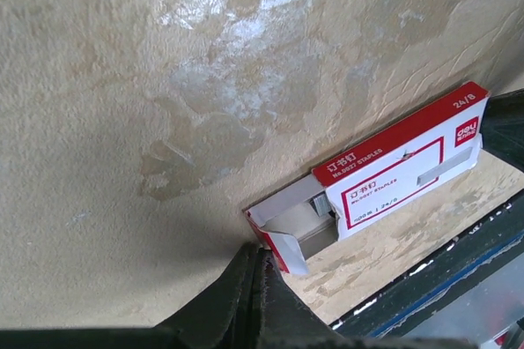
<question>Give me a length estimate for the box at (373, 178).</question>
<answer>9.1 centimeters</answer>
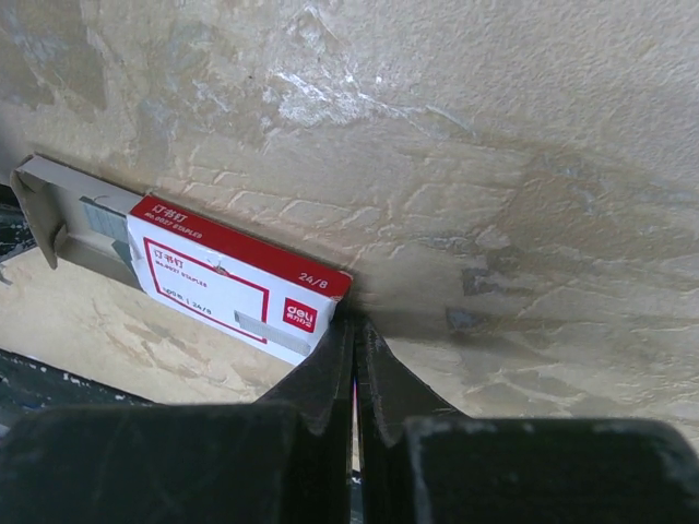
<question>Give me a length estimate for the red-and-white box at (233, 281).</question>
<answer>6.6 centimeters</answer>
